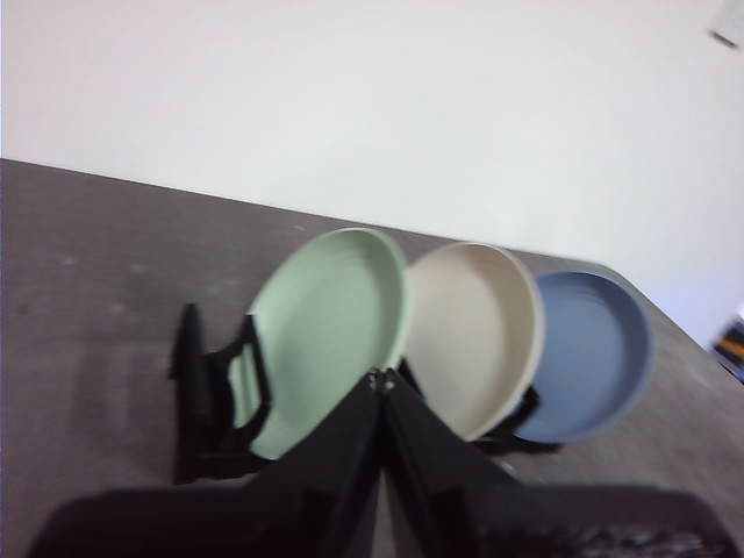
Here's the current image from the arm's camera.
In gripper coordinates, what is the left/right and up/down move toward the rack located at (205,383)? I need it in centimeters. left: 12.6 centimeters / down: 13.1 centimeters
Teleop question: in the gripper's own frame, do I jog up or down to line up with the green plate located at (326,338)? down
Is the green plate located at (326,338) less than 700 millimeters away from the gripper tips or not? yes
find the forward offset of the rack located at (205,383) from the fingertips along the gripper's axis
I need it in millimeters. about 216 millimeters
